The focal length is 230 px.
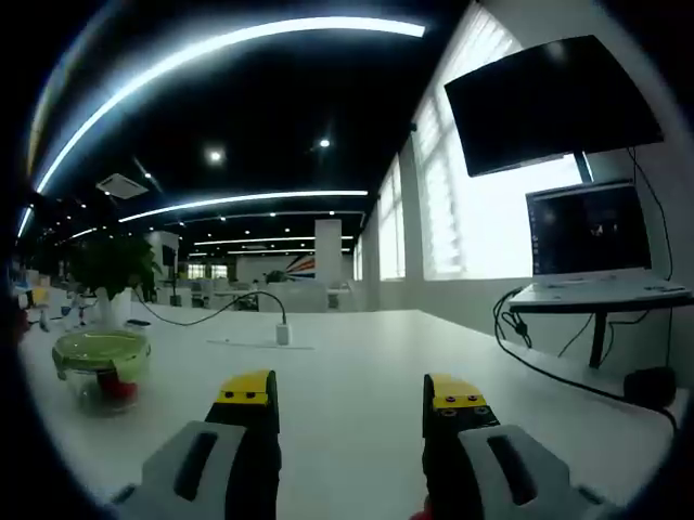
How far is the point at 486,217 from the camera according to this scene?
1196 millimetres

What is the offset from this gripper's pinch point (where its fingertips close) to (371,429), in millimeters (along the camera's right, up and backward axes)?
(-1, -112, -66)

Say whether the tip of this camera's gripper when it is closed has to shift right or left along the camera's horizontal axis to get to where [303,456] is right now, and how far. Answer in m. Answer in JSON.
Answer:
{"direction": "left", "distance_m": 0.062}

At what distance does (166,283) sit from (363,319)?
14.500 ft

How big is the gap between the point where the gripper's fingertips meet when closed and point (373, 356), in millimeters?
342

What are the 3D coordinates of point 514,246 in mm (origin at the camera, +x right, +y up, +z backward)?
(764, 104, -959)

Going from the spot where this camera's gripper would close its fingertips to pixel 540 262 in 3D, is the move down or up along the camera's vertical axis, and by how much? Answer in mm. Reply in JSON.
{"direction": "up", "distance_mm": 67}

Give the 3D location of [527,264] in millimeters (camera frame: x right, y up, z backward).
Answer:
(768, 11, -861)

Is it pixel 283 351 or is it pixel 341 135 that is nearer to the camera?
pixel 283 351

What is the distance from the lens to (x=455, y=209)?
156.1 cm

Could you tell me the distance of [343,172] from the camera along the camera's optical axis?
3.78m

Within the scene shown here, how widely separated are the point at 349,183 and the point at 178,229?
5.08m

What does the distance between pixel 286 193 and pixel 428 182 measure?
9.896 feet

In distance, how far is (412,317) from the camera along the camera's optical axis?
90.6cm

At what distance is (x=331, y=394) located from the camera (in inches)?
10.86

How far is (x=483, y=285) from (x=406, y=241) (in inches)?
62.00

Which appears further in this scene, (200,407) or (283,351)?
(283,351)

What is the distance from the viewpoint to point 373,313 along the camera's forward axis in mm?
1056

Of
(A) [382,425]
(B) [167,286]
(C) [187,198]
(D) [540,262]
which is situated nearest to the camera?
(A) [382,425]

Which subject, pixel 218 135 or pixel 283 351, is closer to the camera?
pixel 283 351

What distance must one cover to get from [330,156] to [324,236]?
2405mm

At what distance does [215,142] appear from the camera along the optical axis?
8.225ft

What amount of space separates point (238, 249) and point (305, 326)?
533.1 cm

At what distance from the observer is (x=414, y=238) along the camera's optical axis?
7.919 ft

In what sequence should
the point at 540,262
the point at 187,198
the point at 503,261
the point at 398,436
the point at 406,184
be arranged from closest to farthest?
the point at 398,436 < the point at 540,262 < the point at 503,261 < the point at 406,184 < the point at 187,198

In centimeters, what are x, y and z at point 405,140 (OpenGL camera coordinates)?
(57.1, 165.8, -263.3)

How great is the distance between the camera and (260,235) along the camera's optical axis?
5305 mm
